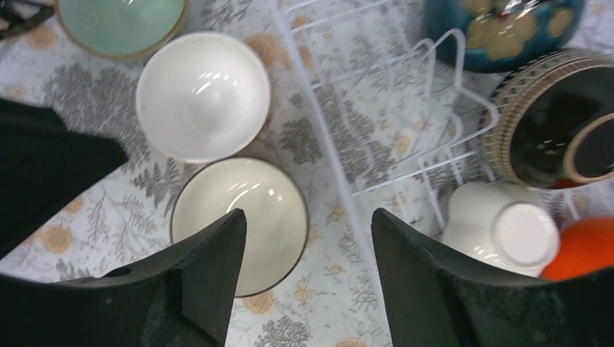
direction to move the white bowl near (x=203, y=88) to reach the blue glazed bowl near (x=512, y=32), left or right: right
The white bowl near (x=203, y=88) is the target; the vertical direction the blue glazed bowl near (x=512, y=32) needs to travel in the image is down.
